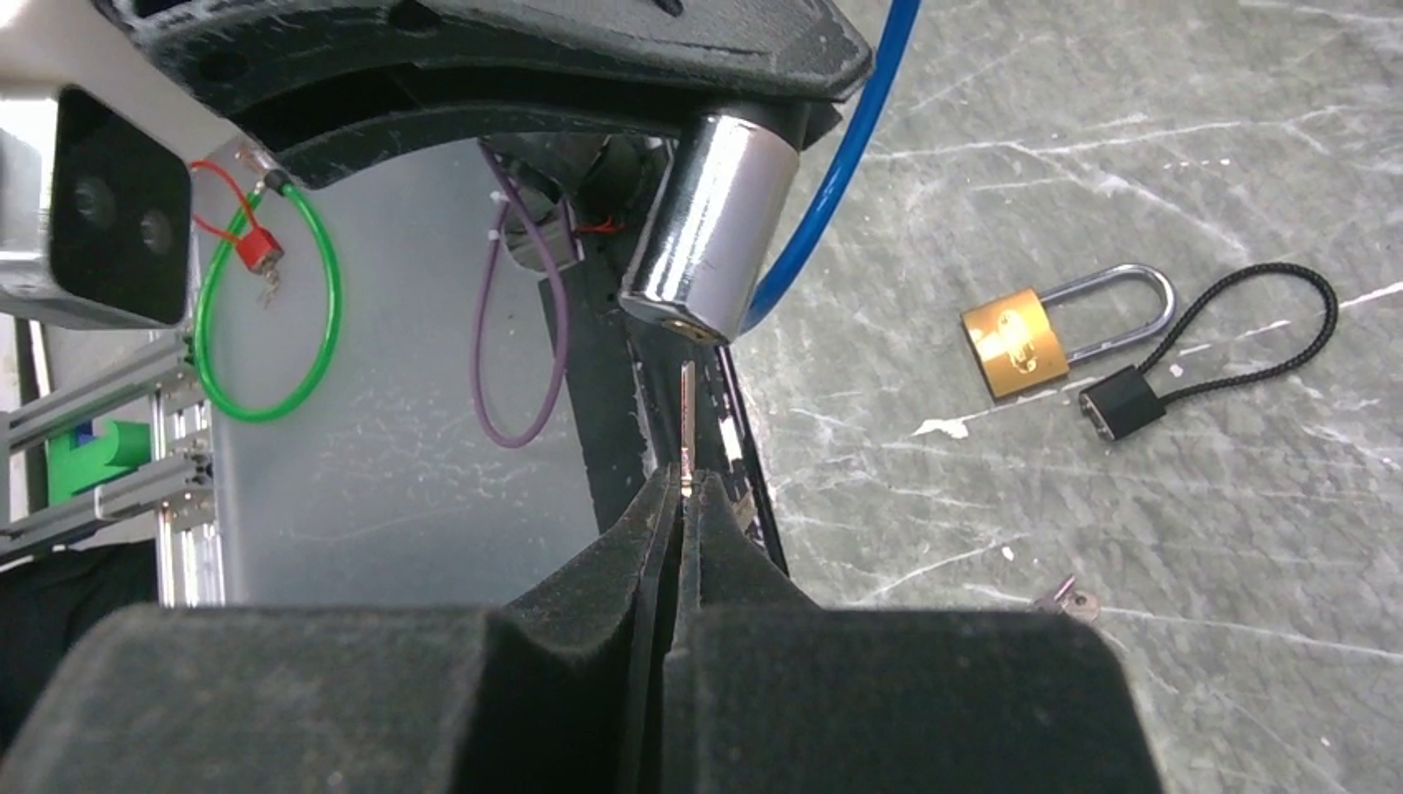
### Relative to the camera, where is the brass padlock? Axes are x forward, y right, z down; units are millimetres.
[428, 183, -23]

### Using the camera axes x forward, y right, z down, what are the x, y, z coordinates of the chrome cylinder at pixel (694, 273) in millimetres?
[132, -4, -22]

